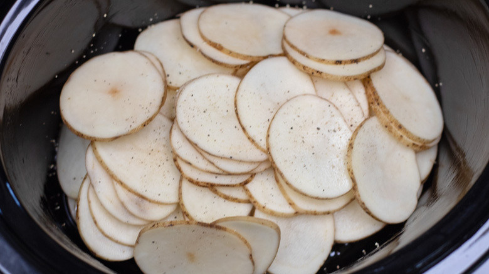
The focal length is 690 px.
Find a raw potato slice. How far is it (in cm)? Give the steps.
Position in the image: (112, 96)
Endpoints: (62, 116), (160, 76)
Size in the image = sqrt((160 - 62)^2 + (116 - 76)^2) = 106 px
Real size: about 6.7 cm
Depth = focal length * real size / size in the image = 690 * 6.7 / 106 = 43.6 cm
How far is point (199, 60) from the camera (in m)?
0.468
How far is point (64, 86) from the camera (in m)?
0.441
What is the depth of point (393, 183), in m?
0.427
